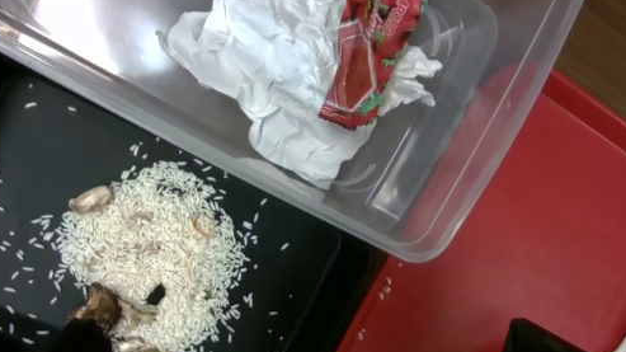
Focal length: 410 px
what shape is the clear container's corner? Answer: rounded
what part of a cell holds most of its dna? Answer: the nucleus
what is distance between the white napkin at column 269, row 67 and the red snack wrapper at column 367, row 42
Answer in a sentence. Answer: The white napkin at column 269, row 67 and the red snack wrapper at column 367, row 42 sit about 6.3 cm from each other.
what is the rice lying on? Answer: most of it is on a flat black surface that looks like a tray.
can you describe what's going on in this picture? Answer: a clear plastic container holds crumpled white paper and a red wrapper. next to it, a pile of white rice with a few brownish bits in it sits on a black surface, with loose grains scattered around. there's also a smooth red surface on the right.
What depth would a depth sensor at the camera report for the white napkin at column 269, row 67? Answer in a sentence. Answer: The camera is separated from the white napkin at column 269, row 67 by 26.4 cm.
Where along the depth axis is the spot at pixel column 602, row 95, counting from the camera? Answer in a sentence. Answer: The spot at pixel column 602, row 95 appears at a camera distance of 34.3 cm.
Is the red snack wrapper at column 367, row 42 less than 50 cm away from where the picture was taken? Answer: yes
